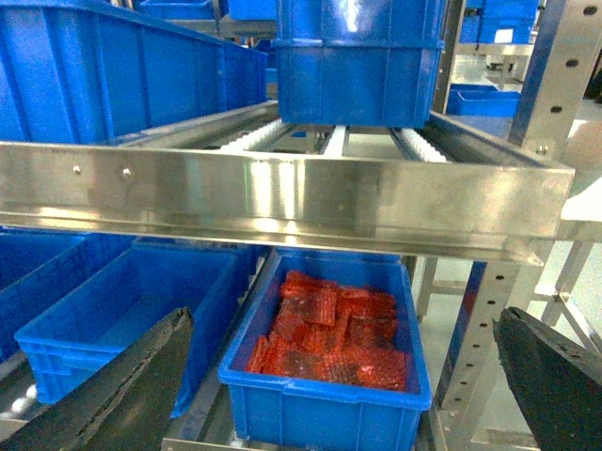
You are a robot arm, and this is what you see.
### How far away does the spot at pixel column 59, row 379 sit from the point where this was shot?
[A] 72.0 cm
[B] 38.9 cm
A

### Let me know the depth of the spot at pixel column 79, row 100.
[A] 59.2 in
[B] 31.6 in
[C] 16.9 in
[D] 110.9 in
C

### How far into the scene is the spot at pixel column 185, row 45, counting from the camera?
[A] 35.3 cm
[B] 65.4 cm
B

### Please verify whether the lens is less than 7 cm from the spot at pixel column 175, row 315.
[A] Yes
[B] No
B

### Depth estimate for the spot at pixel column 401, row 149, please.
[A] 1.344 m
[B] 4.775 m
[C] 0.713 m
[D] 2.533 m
C

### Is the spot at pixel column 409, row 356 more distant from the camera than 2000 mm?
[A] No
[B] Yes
A

